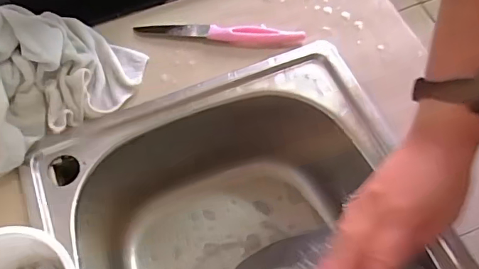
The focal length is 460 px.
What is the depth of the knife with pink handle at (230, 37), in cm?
53.1
